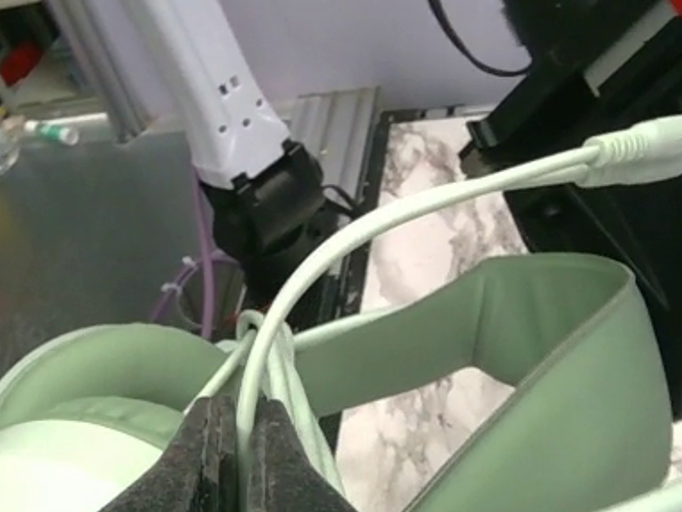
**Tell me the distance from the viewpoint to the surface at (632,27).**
It's 0.205 meters away.

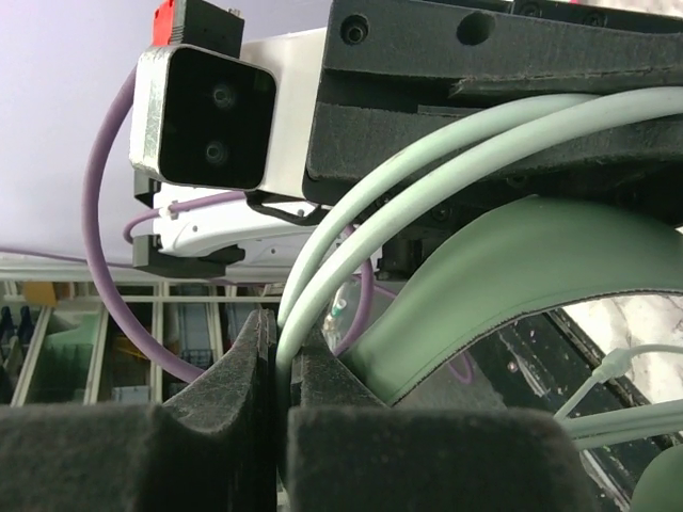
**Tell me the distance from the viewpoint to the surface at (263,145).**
It's 0.160 meters away.

